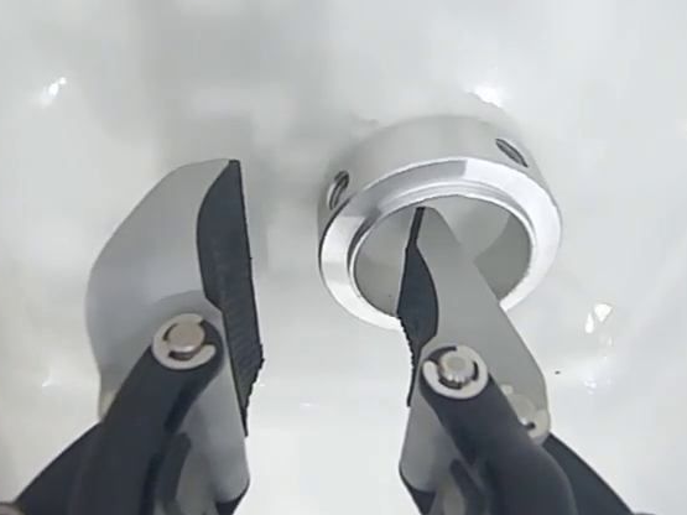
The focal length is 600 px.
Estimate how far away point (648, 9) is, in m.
0.10
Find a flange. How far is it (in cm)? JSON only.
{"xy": [468, 170], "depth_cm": 10.9}
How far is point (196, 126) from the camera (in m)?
0.12
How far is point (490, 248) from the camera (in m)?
0.13
